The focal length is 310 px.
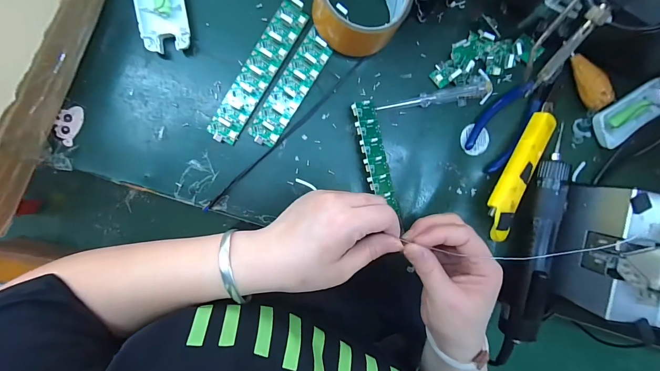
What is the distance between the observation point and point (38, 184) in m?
0.910

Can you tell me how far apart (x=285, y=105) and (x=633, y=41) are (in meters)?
0.380

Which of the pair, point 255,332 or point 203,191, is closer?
point 255,332

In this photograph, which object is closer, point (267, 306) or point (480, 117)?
point (267, 306)

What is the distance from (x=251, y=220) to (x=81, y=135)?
0.191m

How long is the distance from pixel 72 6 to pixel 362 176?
304 mm

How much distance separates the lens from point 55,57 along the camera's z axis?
0.897 ft

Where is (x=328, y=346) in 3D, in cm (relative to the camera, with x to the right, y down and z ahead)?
(-0.1, 13.9, 26.5)

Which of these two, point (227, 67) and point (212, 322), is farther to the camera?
point (227, 67)

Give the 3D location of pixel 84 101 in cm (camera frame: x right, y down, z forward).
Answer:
(-24.7, -8.5, 31.0)

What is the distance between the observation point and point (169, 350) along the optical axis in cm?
20.8

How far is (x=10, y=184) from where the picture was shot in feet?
0.939

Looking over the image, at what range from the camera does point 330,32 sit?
311mm

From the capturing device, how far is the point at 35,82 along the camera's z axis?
0.266 metres

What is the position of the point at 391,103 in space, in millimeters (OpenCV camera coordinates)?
(67, -90, 337)

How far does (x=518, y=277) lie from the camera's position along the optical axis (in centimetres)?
33.3

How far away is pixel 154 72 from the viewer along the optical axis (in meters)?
0.313

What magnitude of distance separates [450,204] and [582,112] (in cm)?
18.4

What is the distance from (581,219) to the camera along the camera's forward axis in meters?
0.320

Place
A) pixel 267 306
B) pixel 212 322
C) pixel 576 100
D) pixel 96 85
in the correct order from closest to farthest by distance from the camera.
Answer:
1. pixel 212 322
2. pixel 267 306
3. pixel 96 85
4. pixel 576 100

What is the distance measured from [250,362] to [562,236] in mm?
337

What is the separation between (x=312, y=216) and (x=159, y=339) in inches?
5.42

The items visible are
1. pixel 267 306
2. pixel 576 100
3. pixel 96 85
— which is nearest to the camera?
pixel 267 306
